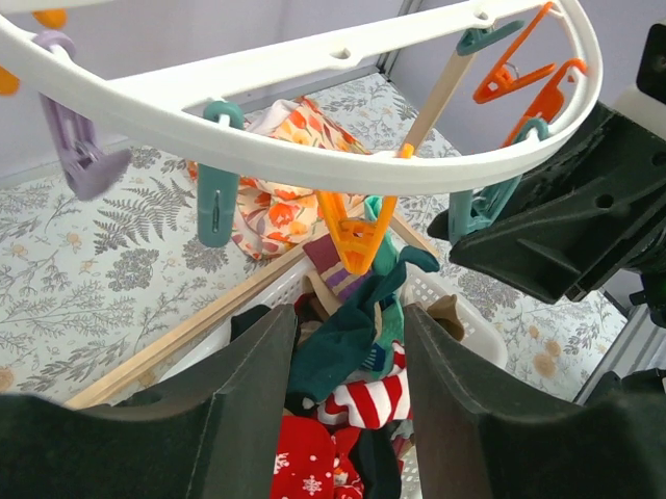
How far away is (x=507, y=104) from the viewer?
83.9cm

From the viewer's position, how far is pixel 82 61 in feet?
1.848

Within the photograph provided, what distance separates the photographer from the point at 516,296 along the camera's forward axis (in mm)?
738

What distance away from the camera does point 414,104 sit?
1.006 metres

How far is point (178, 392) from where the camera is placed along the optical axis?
78 mm

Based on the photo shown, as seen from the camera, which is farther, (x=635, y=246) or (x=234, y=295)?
(x=234, y=295)

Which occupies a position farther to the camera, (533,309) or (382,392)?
(533,309)

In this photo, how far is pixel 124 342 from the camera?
0.530 metres

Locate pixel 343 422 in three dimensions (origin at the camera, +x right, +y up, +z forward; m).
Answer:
(0.010, -0.156, 0.400)

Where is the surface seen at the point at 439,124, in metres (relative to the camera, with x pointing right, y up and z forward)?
(0.226, 0.265, 0.938)

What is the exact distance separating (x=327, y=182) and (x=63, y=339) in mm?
500

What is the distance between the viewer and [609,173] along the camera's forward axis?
0.730 feet

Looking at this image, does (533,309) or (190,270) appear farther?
(533,309)

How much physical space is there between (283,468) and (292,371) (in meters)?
0.090

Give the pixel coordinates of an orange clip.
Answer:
(356, 234)

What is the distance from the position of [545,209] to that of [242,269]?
467 mm

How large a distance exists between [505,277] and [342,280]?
0.300m

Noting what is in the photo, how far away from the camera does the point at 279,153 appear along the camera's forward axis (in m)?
0.128
